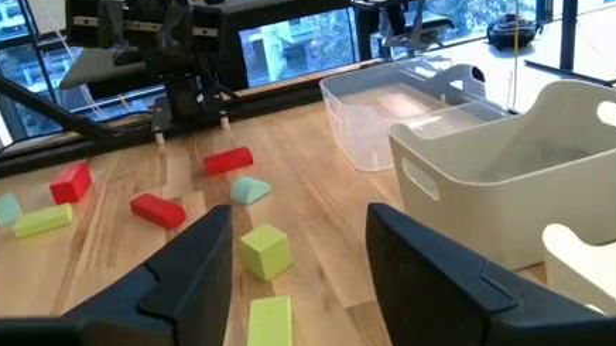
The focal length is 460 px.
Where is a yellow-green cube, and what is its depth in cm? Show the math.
Location: (263, 242)
Edge pixels: (245, 264), (287, 238)
Apparent span = √((287 - 245)² + (264 - 238)²) = 49 px
Real span ≈ 4.2 cm
Depth = focal length × real span / apparent span = 460 × 4.2 / 49 = 39.4 cm
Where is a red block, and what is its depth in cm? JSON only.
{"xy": [150, 206], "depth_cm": 50.7}
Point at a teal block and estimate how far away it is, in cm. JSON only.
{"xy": [247, 189], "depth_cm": 50.7}
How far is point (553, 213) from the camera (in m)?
0.314
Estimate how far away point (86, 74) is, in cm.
109.0
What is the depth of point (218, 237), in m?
0.086
